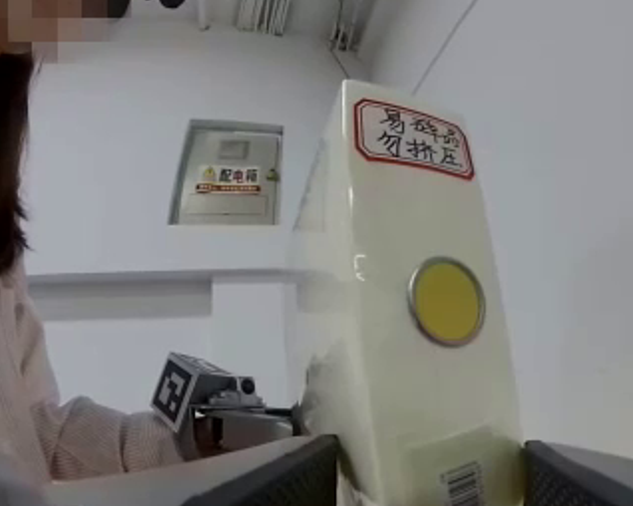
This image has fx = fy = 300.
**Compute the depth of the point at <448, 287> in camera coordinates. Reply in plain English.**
From where the picture was taken, the point at <448, 287> is about 8.8 centimetres away.

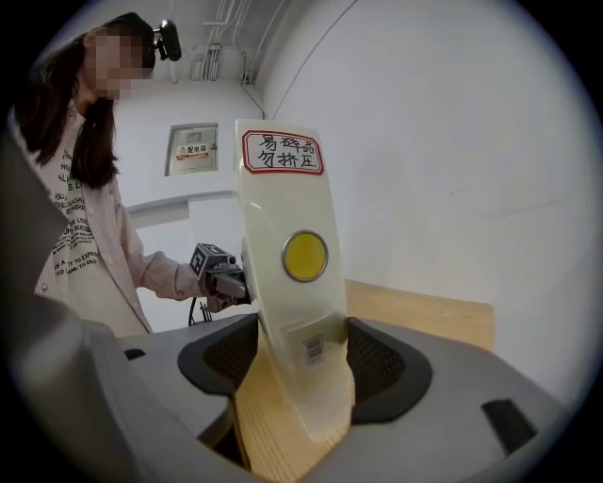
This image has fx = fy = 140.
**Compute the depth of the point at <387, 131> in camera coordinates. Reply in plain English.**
From where the picture was taken, the point at <387, 131> is about 36.4 centimetres away.

